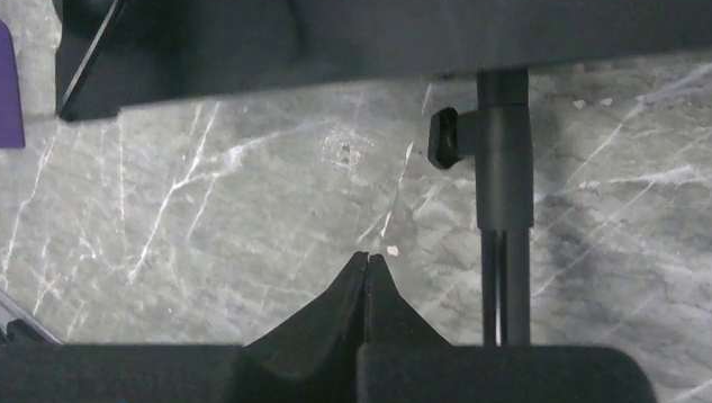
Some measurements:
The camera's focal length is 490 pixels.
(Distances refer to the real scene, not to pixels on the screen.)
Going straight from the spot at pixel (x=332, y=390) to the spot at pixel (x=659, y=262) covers 20.7 cm.
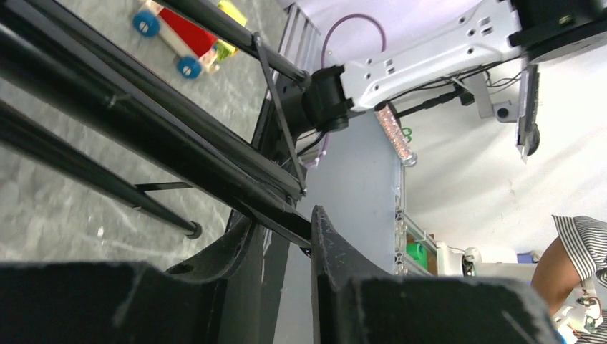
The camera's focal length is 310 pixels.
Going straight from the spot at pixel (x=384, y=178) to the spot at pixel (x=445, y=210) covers 76.2 cm.
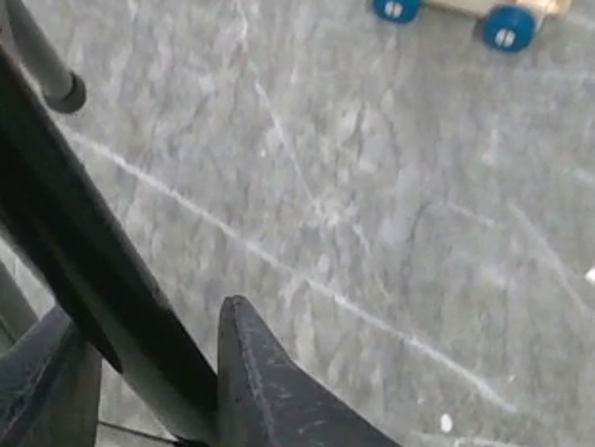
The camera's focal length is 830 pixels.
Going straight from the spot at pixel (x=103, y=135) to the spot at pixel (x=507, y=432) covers 26.7 cm.
